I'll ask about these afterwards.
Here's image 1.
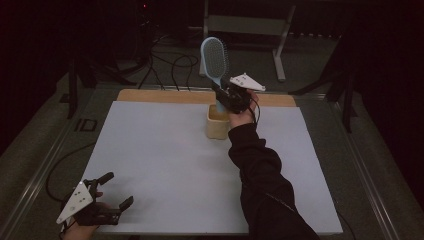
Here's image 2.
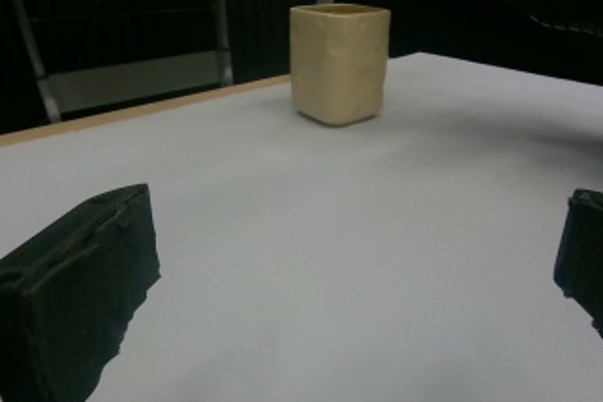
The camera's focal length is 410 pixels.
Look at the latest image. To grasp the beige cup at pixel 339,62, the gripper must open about 100 millimeters.
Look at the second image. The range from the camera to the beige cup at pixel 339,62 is 396 millimeters.
